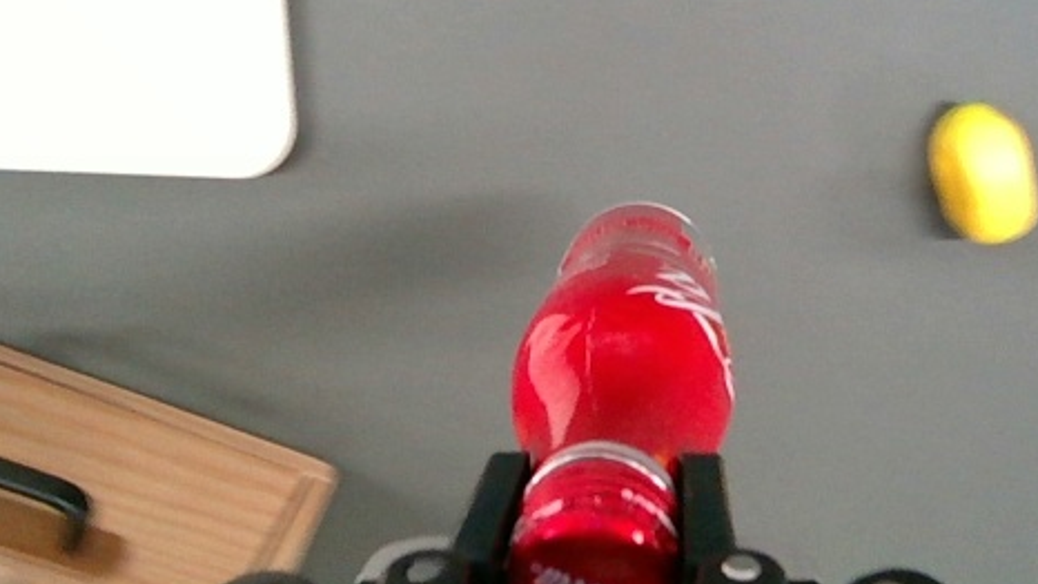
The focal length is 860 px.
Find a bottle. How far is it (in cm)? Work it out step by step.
Position in the image: (624, 362)
Edges: (518, 434), (721, 439)
Size in the image = √((721 - 518)² + (439 - 434)²) = 203 px
Real size ≈ 4.0 cm
Depth = focal length · real size / size in the image = 860 · 4.0 / 203 = 16.9 cm
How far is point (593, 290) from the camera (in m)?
0.184
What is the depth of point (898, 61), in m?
0.495
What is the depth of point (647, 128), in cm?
49.9
